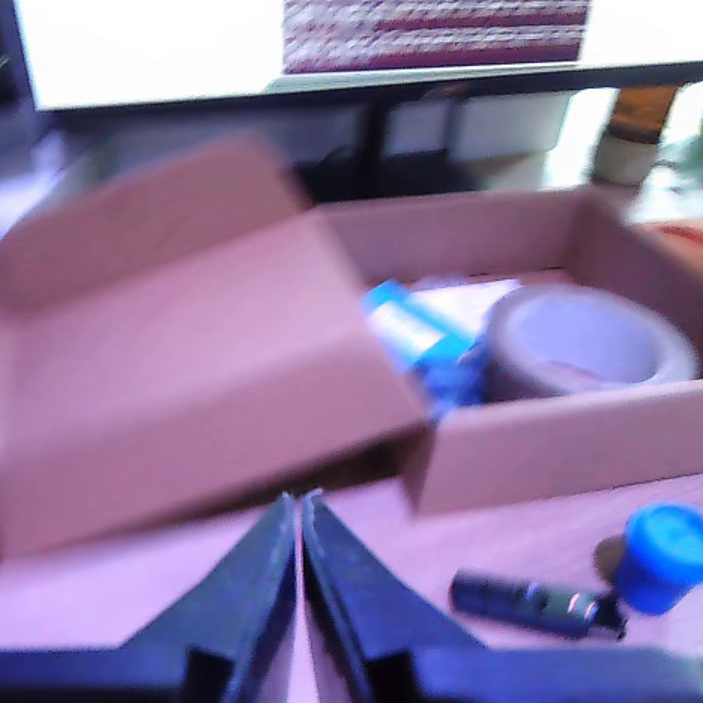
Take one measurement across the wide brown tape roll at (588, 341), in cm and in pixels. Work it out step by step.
True span ≈ 10.8 cm
Edge pixels: (482, 346), (675, 327)
Span in pixels = √((675 - 482)² + (346 - 327)²) = 194 px
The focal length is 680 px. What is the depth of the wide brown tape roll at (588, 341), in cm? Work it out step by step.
Distance from the camera = focal length × true span / span in pixels = 680 × 10.8 / 194 = 37.9 cm
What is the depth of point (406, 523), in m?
0.33
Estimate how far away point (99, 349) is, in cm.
40.4
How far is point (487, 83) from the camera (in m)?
0.49
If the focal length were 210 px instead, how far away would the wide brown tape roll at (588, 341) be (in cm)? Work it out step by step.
Distance from the camera = focal length × true span / span in pixels = 210 × 10.8 / 194 = 11.7 cm
